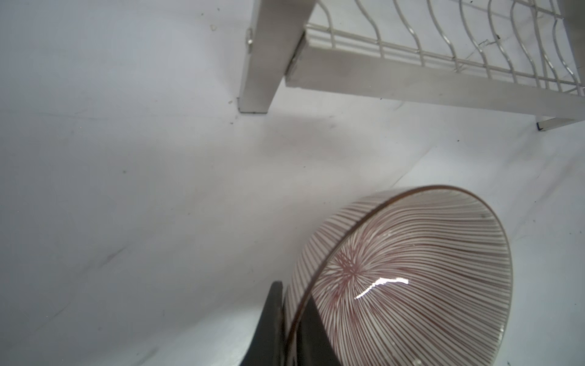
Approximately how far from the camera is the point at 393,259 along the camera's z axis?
0.394ft

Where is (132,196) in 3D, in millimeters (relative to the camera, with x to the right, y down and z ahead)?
(-88, 10, 114)

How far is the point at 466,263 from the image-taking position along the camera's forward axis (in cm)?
10.6

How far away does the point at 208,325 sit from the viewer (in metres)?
0.119

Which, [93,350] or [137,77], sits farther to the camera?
[137,77]

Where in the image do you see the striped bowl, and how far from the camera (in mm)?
(411, 278), 120 mm

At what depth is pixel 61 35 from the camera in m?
0.114

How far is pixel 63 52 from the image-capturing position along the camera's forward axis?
0.372 feet

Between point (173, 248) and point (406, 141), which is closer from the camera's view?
point (173, 248)

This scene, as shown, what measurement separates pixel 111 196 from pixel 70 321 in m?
0.058

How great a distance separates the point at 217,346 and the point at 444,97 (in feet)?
0.667

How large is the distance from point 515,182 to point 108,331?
37.5cm

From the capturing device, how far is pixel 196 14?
14.0 centimetres

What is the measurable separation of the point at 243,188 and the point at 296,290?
0.074 m

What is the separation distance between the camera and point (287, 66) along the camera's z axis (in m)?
0.101

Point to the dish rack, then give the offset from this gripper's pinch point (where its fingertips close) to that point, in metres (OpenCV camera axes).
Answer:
(411, 79), offset (0.068, -0.102, 0.018)

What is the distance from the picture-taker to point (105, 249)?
0.108 meters

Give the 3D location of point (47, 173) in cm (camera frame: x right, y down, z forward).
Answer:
(-12.4, -0.2, 10.4)

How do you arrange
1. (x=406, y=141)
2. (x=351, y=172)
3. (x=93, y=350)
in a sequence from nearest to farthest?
(x=93, y=350) → (x=351, y=172) → (x=406, y=141)
